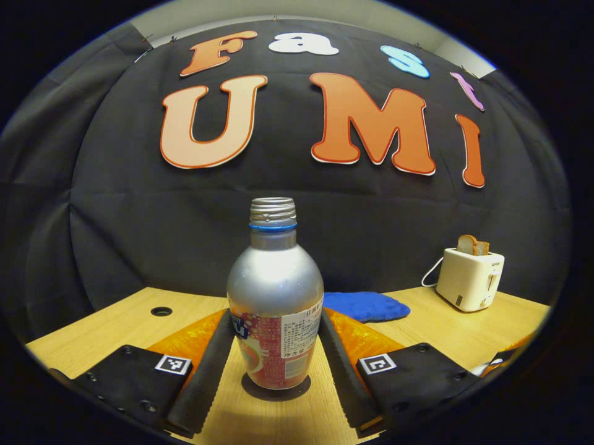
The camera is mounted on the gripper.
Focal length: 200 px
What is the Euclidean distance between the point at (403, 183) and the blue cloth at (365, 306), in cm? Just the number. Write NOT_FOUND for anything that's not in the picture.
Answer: 34.8
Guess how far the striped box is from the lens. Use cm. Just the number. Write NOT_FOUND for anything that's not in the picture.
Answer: NOT_FOUND
